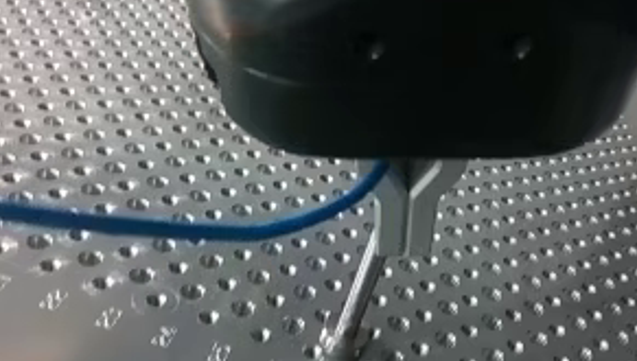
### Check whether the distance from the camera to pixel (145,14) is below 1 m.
Yep

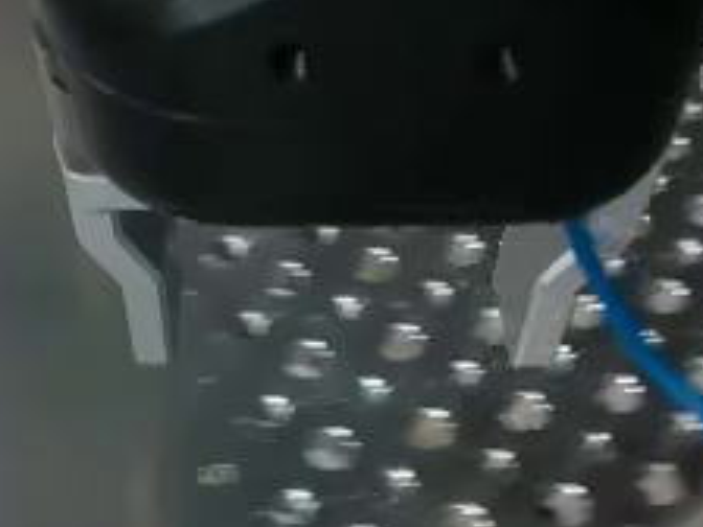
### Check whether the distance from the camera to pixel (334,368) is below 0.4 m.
Yep

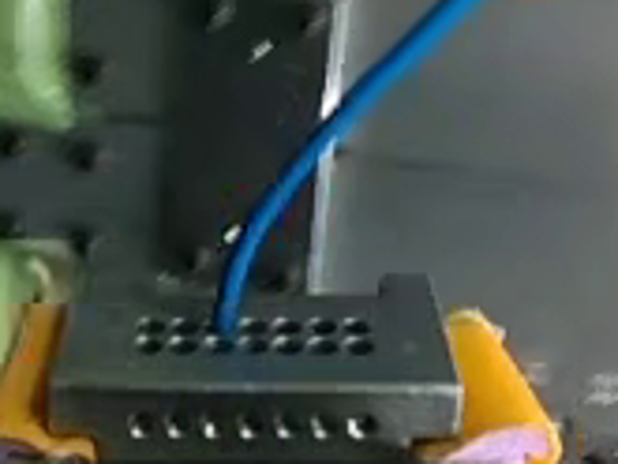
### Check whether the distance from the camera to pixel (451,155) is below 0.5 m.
Yep

